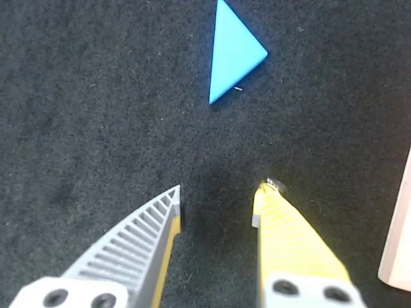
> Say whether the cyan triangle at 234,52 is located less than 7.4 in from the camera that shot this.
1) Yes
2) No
1)
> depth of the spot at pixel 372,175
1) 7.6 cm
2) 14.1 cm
2)
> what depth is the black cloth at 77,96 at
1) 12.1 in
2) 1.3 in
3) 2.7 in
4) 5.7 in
4)
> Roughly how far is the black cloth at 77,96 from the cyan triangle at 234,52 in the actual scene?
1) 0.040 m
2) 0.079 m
2)
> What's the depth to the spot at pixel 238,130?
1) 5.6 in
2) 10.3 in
1)
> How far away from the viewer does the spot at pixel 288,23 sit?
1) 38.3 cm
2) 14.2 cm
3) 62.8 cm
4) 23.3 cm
2)
